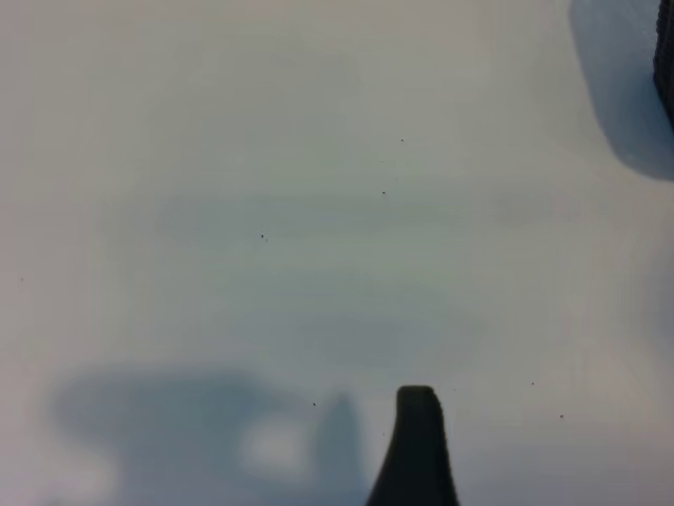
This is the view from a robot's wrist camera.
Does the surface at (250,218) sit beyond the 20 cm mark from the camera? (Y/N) Y.
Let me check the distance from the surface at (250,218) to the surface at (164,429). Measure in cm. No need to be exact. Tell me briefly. Around 13 cm.
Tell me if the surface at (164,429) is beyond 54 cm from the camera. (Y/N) N.
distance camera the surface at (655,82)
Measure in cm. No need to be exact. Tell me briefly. Roughly 41 cm.
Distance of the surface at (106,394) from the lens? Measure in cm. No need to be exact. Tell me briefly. Looks like 29 cm.
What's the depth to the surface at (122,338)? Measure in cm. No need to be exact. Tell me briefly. Estimated at 31 cm.
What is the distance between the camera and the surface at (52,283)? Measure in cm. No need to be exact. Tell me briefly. Its depth is about 32 cm.
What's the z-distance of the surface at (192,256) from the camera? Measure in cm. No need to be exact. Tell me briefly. Around 33 cm.
